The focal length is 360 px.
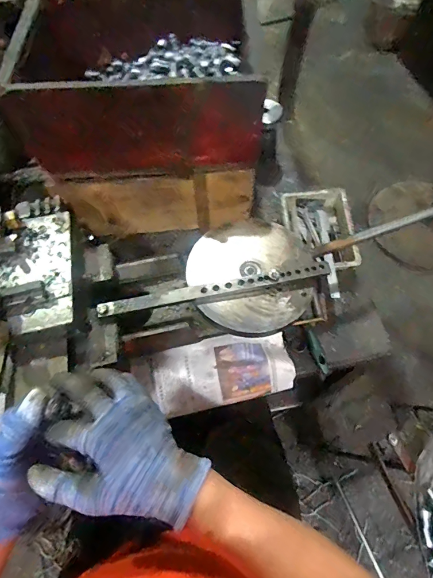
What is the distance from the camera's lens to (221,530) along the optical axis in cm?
29.4

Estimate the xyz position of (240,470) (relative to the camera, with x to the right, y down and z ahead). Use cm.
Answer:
(4.1, 30.1, 59.6)

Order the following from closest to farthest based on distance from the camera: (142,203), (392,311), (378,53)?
(142,203) < (392,311) < (378,53)

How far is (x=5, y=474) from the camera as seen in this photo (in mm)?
301

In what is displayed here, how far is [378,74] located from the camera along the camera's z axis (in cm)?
158.8

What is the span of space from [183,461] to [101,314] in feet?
0.845

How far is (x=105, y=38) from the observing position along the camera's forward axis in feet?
2.287

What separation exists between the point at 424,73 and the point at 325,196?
1.332 metres

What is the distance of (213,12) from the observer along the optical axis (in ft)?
2.633

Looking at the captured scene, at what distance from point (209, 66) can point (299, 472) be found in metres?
1.188

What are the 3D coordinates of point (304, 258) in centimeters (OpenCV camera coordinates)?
(13.6, -4.7, 55.3)

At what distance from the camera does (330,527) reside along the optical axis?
3.577 feet

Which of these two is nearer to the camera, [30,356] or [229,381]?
[30,356]

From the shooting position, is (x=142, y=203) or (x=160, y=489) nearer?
(x=160, y=489)

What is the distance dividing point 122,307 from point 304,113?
5.229ft

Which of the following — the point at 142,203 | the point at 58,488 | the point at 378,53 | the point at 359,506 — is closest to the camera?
the point at 58,488

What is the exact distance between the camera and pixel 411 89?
61.34 inches

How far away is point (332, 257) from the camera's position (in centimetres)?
65.0

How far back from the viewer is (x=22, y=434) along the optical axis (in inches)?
11.94

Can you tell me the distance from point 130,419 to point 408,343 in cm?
127.7

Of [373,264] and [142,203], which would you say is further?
[373,264]

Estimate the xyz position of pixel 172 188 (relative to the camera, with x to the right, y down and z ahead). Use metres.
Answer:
(-0.076, -0.174, 0.622)

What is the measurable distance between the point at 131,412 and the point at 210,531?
115 mm
